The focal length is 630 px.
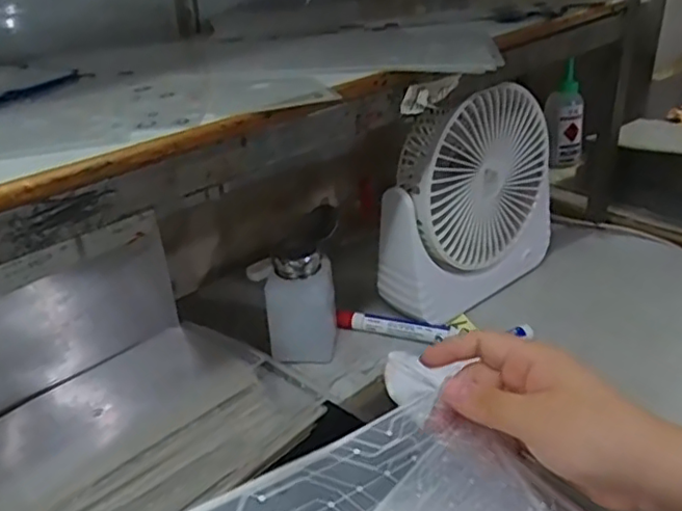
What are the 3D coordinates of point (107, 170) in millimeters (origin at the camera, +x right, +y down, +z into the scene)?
(-110, -40, 299)

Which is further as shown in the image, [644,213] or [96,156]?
[644,213]

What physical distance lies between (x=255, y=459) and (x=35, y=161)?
0.245 m

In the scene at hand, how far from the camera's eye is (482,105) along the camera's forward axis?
0.535 metres

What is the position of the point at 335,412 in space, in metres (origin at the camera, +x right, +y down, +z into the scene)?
(-0.005, 0.124, 0.500)

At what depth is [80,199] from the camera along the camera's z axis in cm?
30.1

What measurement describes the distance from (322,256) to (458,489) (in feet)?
0.777

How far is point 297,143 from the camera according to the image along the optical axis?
0.376 meters

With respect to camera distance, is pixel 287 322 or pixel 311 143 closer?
pixel 311 143

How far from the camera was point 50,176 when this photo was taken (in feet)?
0.925

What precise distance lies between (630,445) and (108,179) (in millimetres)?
295

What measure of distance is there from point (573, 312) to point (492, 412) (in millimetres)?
278

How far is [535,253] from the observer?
668mm

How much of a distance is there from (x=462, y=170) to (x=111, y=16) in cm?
36.2

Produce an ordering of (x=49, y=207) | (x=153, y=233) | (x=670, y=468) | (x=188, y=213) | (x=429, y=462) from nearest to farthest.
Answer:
(x=49, y=207) → (x=670, y=468) → (x=429, y=462) → (x=153, y=233) → (x=188, y=213)

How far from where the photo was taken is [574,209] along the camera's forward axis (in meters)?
0.781

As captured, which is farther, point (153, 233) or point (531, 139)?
point (531, 139)

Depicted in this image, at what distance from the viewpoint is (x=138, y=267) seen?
1.734ft

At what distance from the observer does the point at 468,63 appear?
15.87 inches

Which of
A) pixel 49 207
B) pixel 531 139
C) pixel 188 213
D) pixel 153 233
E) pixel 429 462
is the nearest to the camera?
pixel 49 207

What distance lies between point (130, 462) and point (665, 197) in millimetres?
664

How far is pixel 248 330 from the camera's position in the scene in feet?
2.005

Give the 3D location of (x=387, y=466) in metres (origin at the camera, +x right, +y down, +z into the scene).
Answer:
(0.027, 0.123, 0.367)
